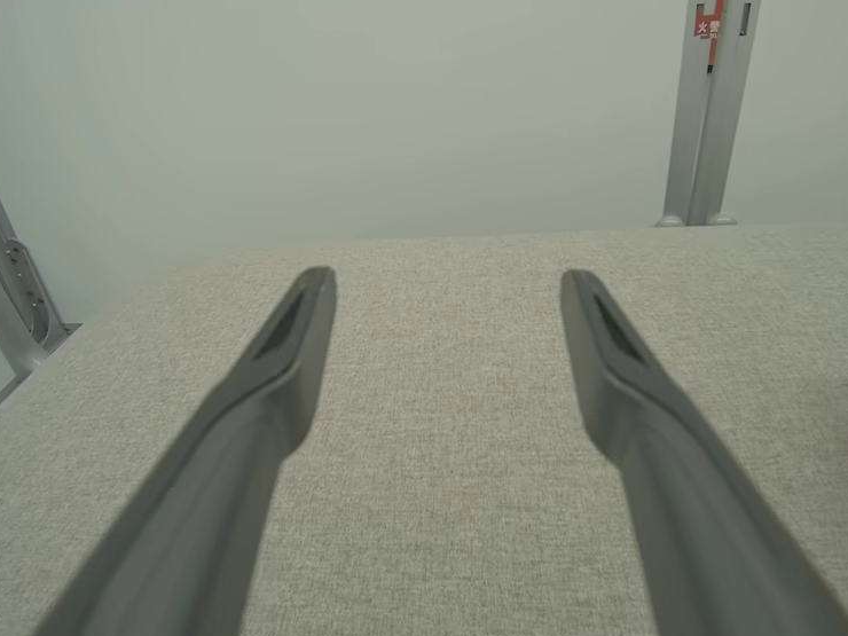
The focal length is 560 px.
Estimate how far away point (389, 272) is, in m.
0.414
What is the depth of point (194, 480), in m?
0.067
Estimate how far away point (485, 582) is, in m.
0.206
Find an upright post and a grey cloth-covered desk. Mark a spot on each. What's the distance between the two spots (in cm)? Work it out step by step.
Upright post: pixel (717, 92), depth ~ 66.7 cm
Grey cloth-covered desk: pixel (437, 549), depth ~ 21.9 cm
Difference across the image ~ 47.1 cm
Depth difference = 66.7 - 21.9 = 44.8 cm
Straight-line distance = sqrt(difference across the image**2 + depth difference**2) = sqrt(47.1**2 + 44.8**2) = 65.0 cm
